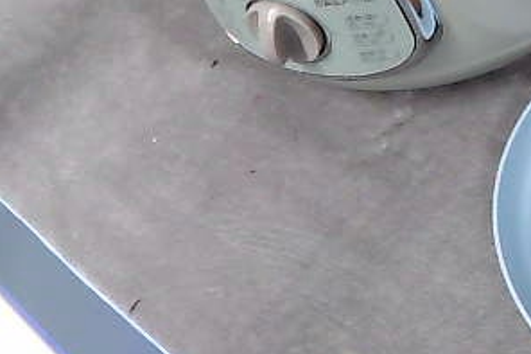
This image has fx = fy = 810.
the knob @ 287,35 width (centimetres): 3.9
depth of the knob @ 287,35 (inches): 14.5
